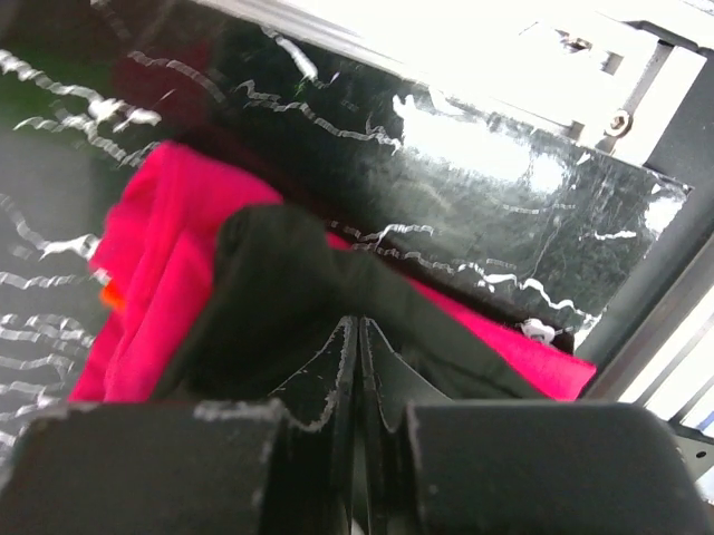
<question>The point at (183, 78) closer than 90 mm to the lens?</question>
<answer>no</answer>
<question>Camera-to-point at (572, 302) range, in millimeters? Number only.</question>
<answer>223</answer>
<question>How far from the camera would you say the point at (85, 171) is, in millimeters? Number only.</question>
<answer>189</answer>
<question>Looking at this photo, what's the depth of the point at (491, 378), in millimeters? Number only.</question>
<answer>204</answer>
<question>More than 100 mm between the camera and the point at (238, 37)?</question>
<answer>yes</answer>
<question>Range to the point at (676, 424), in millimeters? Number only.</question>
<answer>265</answer>
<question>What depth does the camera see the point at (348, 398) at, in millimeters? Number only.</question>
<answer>85</answer>
